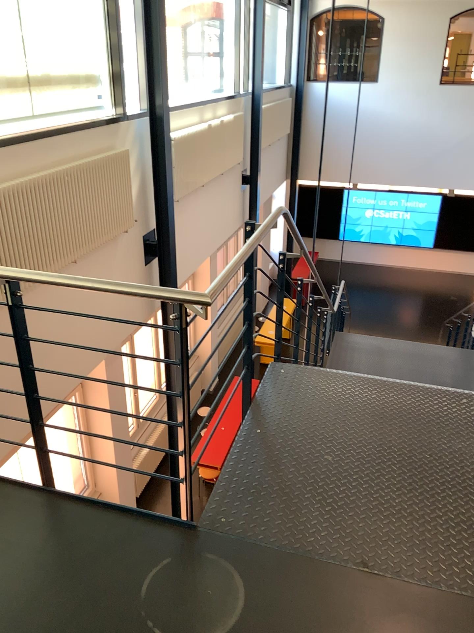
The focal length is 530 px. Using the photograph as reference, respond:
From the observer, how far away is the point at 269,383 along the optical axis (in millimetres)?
2936

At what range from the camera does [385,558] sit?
6.24 feet

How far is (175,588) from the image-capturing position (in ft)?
5.86

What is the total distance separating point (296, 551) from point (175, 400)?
71 centimetres

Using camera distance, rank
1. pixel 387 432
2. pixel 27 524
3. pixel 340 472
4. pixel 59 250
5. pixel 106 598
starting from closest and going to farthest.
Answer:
pixel 106 598 < pixel 27 524 < pixel 340 472 < pixel 387 432 < pixel 59 250

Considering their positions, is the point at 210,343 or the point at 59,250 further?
the point at 59,250

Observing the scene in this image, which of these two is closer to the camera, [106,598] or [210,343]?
[106,598]

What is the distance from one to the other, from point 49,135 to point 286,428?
288 cm

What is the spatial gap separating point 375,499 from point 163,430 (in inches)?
36.1

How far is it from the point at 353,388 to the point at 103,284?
5.72 ft

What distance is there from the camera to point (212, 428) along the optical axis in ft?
7.58

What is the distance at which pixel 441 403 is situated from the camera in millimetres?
2793

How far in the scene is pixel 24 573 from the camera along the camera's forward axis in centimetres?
184

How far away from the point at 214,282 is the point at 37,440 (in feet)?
3.51

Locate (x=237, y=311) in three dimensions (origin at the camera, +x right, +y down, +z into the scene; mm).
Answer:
(5, 10, 2545)

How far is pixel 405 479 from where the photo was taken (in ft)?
7.42

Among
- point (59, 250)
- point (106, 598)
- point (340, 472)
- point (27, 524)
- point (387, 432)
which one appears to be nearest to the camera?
point (106, 598)

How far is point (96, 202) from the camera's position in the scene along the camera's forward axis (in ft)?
14.7

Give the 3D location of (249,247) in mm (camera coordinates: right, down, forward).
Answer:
(57, -264, 2227)

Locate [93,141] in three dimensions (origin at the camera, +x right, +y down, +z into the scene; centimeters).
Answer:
(-122, -145, 451)

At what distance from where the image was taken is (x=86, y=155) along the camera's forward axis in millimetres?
4359

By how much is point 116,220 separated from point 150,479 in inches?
125
